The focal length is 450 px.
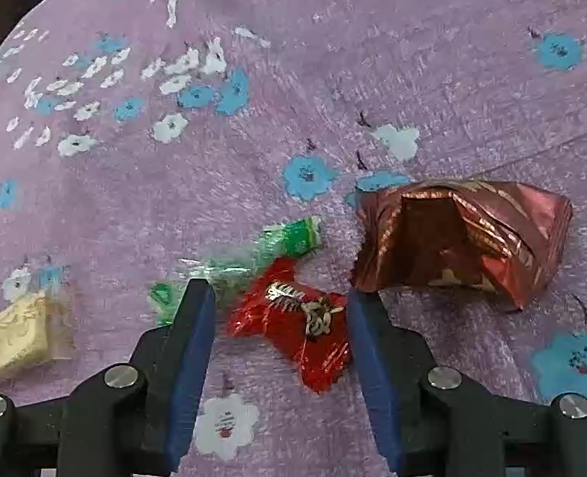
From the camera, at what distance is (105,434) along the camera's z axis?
6.6 cm

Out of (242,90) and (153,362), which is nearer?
(153,362)

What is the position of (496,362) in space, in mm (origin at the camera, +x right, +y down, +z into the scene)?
(56, 36, 112)

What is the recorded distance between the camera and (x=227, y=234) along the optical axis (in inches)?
6.80

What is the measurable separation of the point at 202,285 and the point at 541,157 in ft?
0.385

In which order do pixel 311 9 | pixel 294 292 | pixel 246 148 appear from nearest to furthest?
pixel 294 292, pixel 246 148, pixel 311 9

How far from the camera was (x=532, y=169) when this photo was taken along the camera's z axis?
0.134 m

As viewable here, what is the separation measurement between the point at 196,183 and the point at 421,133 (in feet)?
0.324

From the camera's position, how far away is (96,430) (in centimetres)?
6.6

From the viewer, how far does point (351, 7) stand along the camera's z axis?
0.702ft

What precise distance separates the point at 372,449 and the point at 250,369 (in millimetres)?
49

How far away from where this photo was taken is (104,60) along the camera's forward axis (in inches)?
12.35

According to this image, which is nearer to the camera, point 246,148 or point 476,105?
point 476,105

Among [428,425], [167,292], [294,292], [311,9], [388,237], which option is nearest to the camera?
[428,425]

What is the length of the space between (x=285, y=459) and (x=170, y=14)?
30.0cm

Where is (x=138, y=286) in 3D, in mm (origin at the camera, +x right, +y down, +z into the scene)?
(-65, 21, 179)

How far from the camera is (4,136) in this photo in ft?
1.088

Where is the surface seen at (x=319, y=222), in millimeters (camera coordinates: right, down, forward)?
(9, -5, 158)

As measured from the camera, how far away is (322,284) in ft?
0.482

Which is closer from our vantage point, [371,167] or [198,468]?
[198,468]

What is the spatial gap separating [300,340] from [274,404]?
0.078ft

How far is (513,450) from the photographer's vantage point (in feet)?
0.231

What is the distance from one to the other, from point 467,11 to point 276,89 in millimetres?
101
